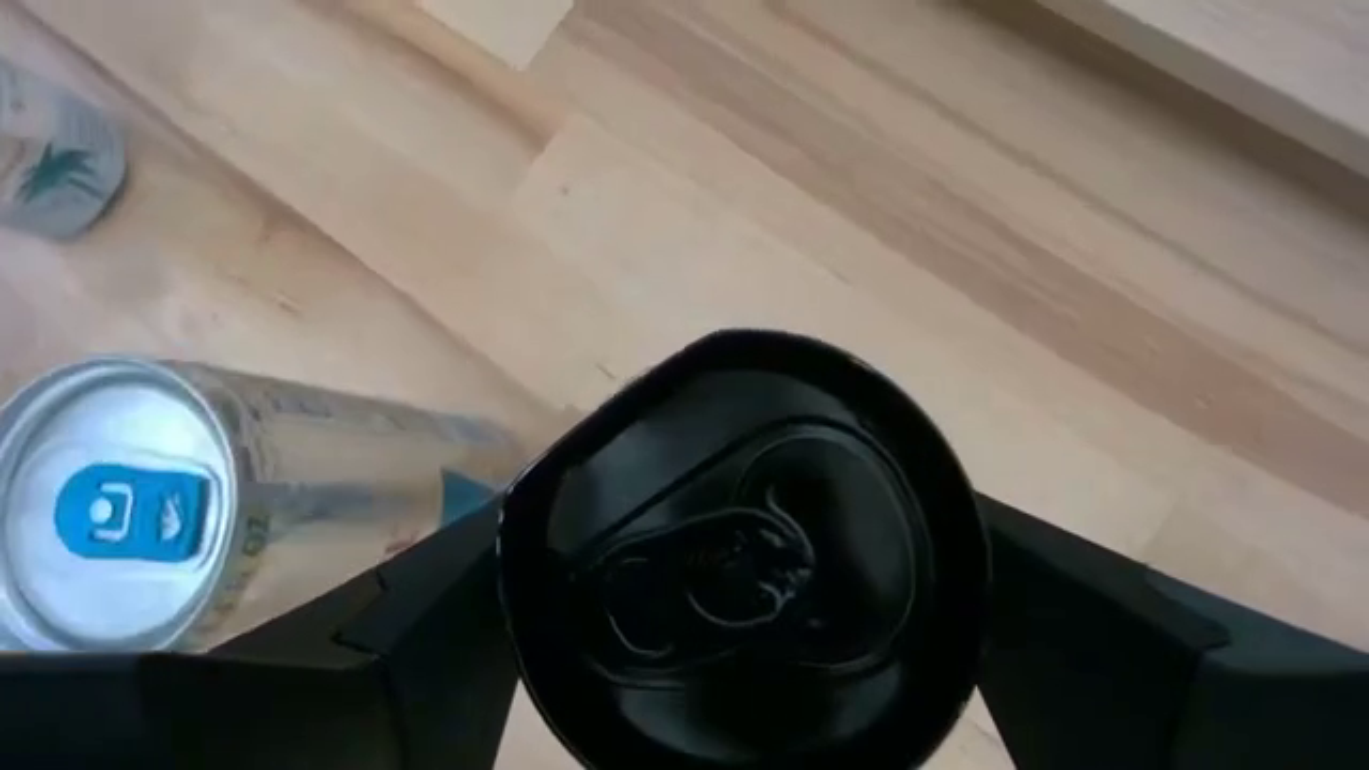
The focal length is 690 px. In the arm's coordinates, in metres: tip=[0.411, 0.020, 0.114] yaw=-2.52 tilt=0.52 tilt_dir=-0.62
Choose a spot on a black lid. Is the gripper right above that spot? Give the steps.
Black lid: at (736, 544)
Spot straight below the gripper: (747, 507)
Offset right in the picture ≈ 0.000 m
Offset up in the picture ≈ -0.003 m
Picture right, in the arm's axes = (cos(yaw), sin(yaw)) = (cos(-2.52), sin(-2.52)) = (-0.813, -0.582)
Picture up, in the arm's axes = (-sin(yaw), cos(yaw)) = (0.582, -0.813)
Move = offset right · picture right + offset up · picture up = 0.000 · (-0.813, -0.582) + (-0.003) · (0.582, -0.813) = (-0.002, 0.002) m
New position = tip + move = (0.411, 0.020) + (-0.002, 0.002) = (0.409, 0.022) m
Length of the move = √((-0.002)² + 0.002²) = 0.003 m
Lined up (within 0.02 m)? 0.003 < 0.02, so yes
